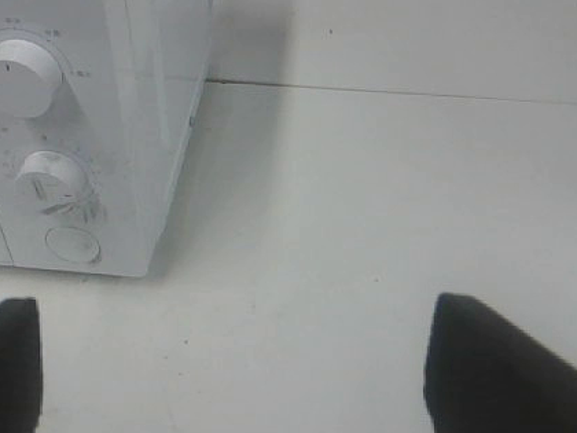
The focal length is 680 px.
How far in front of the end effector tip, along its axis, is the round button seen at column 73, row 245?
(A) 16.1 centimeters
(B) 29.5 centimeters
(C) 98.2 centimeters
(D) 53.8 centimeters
(B)
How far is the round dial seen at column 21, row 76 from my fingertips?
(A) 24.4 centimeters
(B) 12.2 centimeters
(A)
